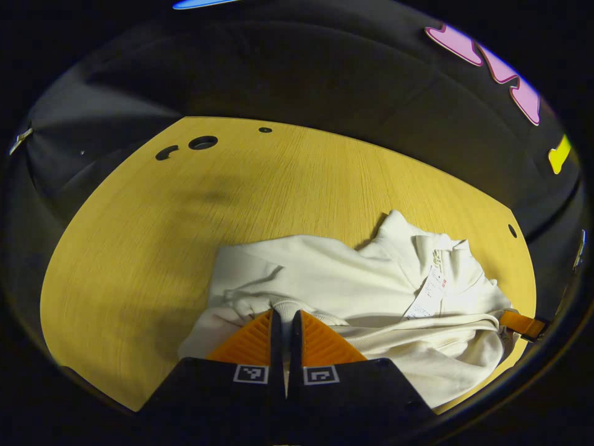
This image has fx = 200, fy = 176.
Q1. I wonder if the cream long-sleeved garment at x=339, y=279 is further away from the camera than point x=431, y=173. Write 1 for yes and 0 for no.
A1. 0

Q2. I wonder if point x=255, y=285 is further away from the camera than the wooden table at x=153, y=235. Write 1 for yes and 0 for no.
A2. 0

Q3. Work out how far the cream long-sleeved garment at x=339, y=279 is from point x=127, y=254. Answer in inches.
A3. 9.6 inches

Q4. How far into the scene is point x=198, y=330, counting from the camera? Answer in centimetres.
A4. 12.4 centimetres

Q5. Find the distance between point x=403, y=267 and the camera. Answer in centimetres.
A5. 20.0 centimetres

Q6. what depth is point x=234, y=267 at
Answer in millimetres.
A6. 177 millimetres

